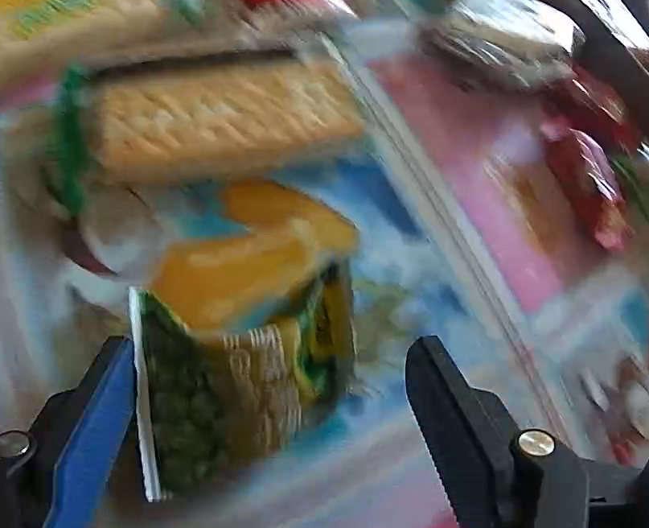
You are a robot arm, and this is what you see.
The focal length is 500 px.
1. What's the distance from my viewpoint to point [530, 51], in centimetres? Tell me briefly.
Point [530, 51] appears at a camera distance of 20.0 cm.
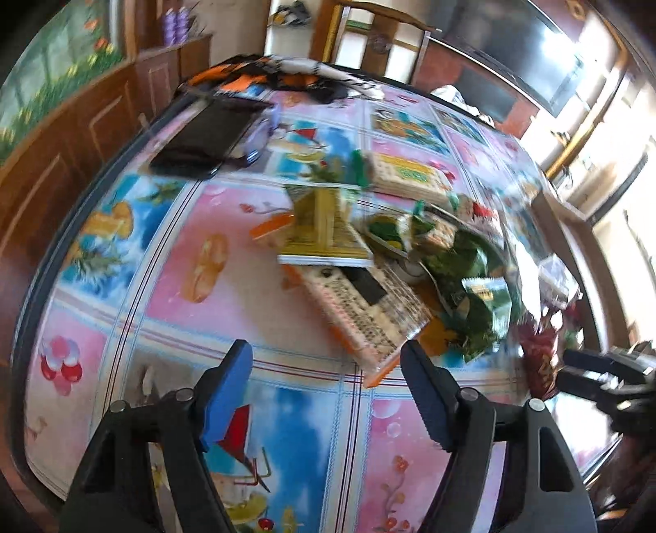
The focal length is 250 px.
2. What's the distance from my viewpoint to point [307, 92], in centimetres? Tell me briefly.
Point [307, 92] appears at a camera distance of 33.0 cm.
